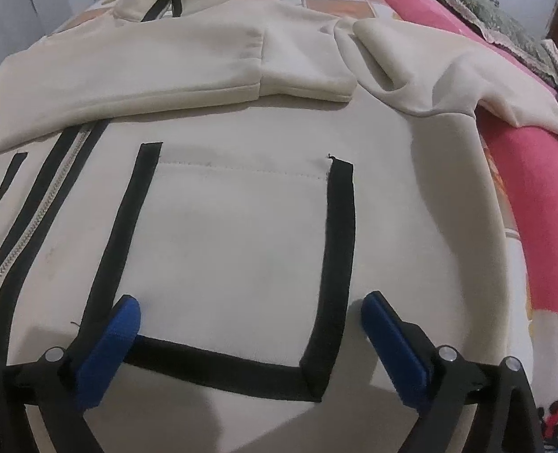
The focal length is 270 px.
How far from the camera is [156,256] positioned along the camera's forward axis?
0.115 metres

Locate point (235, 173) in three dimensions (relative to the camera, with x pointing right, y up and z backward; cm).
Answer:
(-2.2, 2.7, -14.0)

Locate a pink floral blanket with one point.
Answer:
[554,248]

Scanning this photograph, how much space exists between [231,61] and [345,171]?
0.118 m

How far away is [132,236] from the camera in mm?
118

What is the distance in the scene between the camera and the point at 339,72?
16.7 centimetres

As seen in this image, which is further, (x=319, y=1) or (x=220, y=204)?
(x=319, y=1)

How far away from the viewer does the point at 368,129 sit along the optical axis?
163 millimetres

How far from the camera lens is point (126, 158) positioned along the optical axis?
140 millimetres

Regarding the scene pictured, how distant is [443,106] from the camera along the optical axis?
0.144 m

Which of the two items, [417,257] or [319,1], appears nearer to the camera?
[417,257]

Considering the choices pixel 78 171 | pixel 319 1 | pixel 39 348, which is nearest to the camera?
pixel 39 348

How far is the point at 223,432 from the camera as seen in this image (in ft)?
0.277

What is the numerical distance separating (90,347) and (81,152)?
135 mm

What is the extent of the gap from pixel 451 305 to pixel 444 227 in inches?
1.64

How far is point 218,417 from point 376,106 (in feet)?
0.675

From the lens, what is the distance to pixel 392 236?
0.425 ft

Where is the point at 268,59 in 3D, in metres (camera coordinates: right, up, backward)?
(-0.004, 0.117, -0.168)
